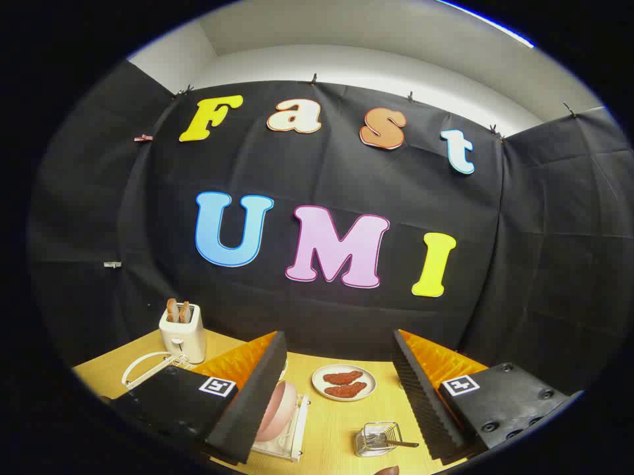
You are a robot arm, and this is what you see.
From where this photo was taken, how far away is the spot at (413,207) in cm? Just the number.
=> 77.6
What depth would a depth sensor at the camera report for the spot at (335,107) in cm? Just the number.
=> 76.4
Compute the depth of the spot at (387,355) in camera coordinates. (Unit: cm) Just the number.
=> 77.1
Checking: how far is the spot at (512,309) from my camera right now in cm? Just the number.
=> 58.7
Work out how far the spot at (413,207) is from the spot at (512,309). (Unit: cm) Just the number.
=> 68.5
is the camera less than 40 cm away from the spot at (294,347)
=> no
How far into the scene is the spot at (244,113), counting from the camera in cm? Just the number.
=> 77.2
